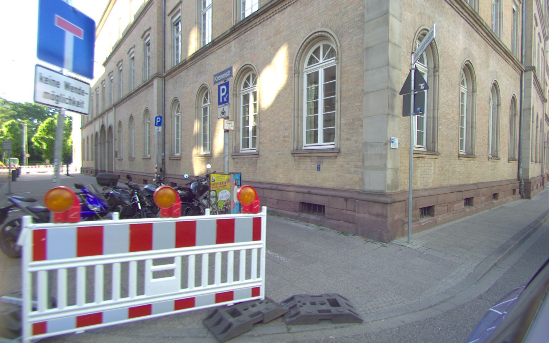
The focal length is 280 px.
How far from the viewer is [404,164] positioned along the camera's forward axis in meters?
6.09

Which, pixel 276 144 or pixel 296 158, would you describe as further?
pixel 276 144

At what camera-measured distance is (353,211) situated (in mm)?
6145

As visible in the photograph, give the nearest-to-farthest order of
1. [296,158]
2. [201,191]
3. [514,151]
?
[201,191], [296,158], [514,151]

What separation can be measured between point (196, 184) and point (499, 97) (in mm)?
11985

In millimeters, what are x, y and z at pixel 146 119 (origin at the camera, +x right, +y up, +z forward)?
(-7456, 2791, 17030)

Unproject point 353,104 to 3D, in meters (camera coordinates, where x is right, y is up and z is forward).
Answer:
(1.82, 1.33, 6.20)

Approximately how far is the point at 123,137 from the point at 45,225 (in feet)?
58.3

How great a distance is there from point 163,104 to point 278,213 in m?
10.1

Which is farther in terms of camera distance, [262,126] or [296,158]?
[262,126]

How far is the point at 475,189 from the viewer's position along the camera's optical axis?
8871mm

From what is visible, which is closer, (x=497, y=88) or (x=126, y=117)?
(x=497, y=88)

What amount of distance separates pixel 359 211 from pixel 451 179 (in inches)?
146

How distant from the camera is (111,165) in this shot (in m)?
24.9

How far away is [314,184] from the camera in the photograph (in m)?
7.07

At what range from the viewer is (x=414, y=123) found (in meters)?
6.36

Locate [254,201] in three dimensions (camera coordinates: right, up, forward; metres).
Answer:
(-0.50, -1.00, 8.87)

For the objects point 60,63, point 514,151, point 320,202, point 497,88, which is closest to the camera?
point 60,63

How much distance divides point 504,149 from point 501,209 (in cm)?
318

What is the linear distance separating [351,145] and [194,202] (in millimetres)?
3580

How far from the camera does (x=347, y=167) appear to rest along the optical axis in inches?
249

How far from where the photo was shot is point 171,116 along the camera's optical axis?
14468mm

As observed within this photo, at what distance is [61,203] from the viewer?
455 cm
